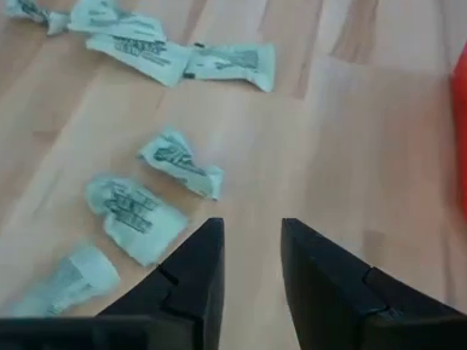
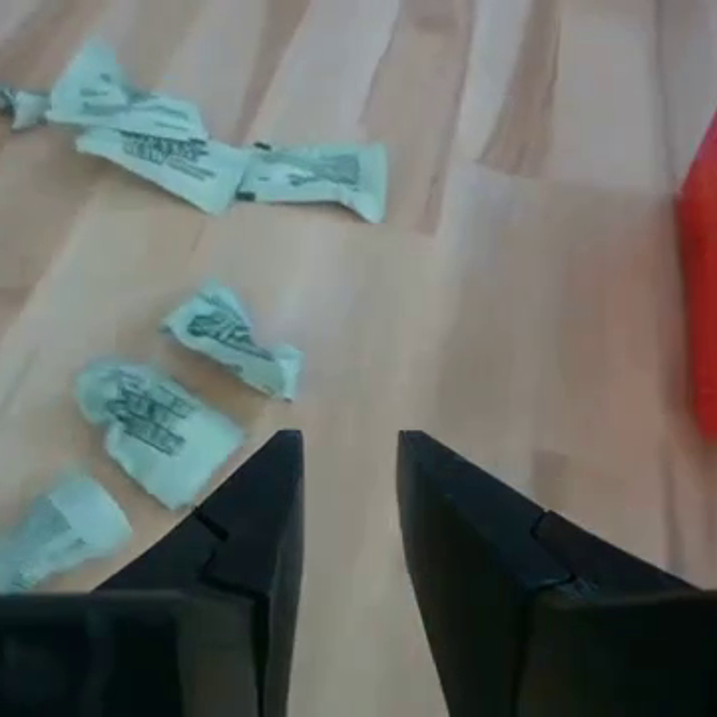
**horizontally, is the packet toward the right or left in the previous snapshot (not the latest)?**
left

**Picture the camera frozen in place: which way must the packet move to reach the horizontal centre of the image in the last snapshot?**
right

